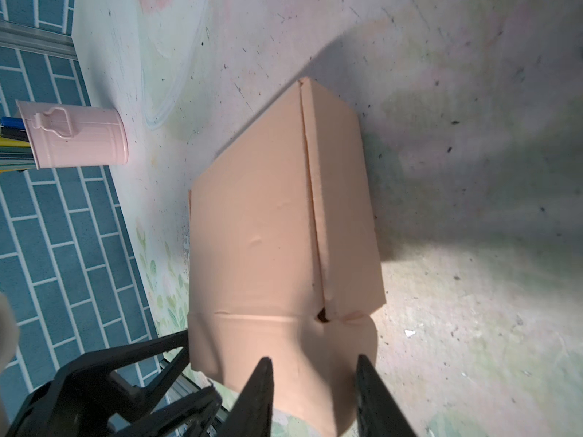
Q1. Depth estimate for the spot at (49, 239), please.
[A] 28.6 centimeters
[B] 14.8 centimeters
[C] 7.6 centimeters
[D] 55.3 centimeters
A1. D

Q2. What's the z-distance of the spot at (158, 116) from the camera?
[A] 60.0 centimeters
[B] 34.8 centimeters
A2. B

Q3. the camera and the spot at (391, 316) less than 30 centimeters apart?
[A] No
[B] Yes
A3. B

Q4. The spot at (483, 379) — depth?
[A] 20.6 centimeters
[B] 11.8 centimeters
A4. B

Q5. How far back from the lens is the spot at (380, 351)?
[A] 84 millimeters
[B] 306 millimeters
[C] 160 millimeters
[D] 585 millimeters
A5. C

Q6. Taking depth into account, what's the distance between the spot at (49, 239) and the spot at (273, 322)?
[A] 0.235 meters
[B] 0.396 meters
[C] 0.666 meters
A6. C

